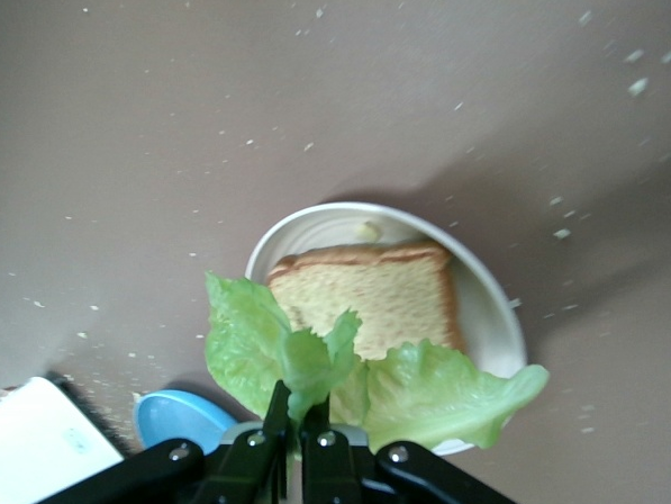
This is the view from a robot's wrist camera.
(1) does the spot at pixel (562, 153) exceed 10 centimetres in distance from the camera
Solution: yep
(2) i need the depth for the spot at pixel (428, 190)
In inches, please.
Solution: 10.1 inches
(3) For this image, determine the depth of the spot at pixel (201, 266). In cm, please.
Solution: 37.8 centimetres
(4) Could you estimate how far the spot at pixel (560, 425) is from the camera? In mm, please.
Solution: 281 millimetres
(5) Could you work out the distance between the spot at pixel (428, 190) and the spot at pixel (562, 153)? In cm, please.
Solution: 7.2 centimetres
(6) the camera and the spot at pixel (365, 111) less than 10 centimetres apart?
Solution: nope
